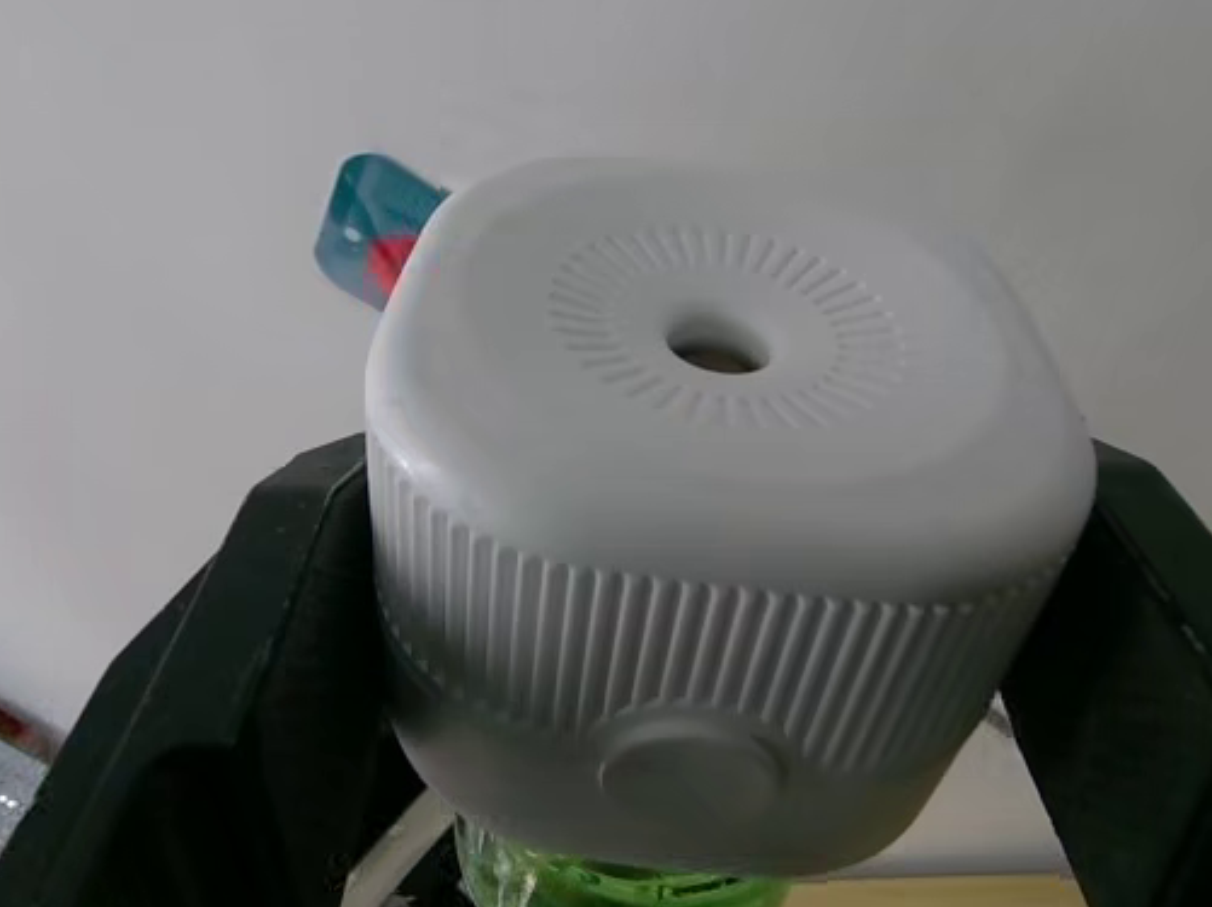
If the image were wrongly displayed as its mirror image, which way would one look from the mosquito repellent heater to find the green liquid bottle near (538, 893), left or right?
right
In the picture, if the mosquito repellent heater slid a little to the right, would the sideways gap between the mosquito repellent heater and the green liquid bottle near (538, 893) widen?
yes
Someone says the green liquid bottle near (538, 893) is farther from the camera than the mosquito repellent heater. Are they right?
yes
